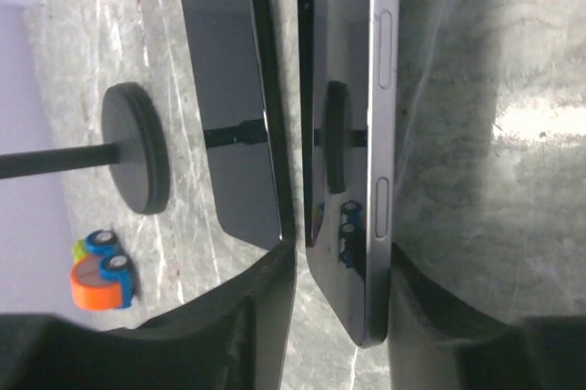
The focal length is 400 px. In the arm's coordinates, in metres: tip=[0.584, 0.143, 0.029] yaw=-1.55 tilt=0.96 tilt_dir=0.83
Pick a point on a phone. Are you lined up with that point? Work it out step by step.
Phone: at (347, 10)
Going straight down, the gripper lands at: (337, 248)
Offset right in the image ≈ 0.016 m
Offset up in the image ≈ 0.080 m
Image right, in the arm's axes = (cos(yaw), sin(yaw)) = (cos(-1.55), sin(-1.55)) = (0.021, -1.000)
Image up, in the arm's axes = (-sin(yaw), cos(yaw)) = (1.000, 0.021)
Move = offset right × image right + offset up × image up = 0.016 × (0.021, -1.000) + 0.080 × (1.000, 0.021) = (0.080, -0.014) m
Target = tip + move = (0.584, 0.143) + (0.080, -0.014) = (0.664, 0.129) m
Distance to move = √(0.080² + (-0.014)²) = 0.081 m
Lined up (within 0.02 m)? 0.081 ≥ 0.02, so no
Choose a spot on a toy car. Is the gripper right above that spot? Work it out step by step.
Toy car: at (100, 273)
Going straight down, the gripper lands at: (337, 248)
Offset right in the image ≈ -0.362 m
Offset up in the image ≈ -0.131 m
Image right, in the arm's axes = (cos(yaw), sin(yaw)) = (cos(-1.55), sin(-1.55)) = (0.021, -1.000)
Image up, in the arm's axes = (-sin(yaw), cos(yaw)) = (1.000, 0.021)
Move = offset right × image right + offset up × image up = -0.362 × (0.021, -1.000) + (-0.131) × (1.000, 0.021) = (-0.139, 0.359) m
Target = tip + move = (0.584, 0.143) + (-0.139, 0.359) = (0.445, 0.502) m
Distance to move = √((-0.139)² + 0.359²) = 0.385 m
Lined up (within 0.02 m)? 0.385 ≥ 0.02, so no
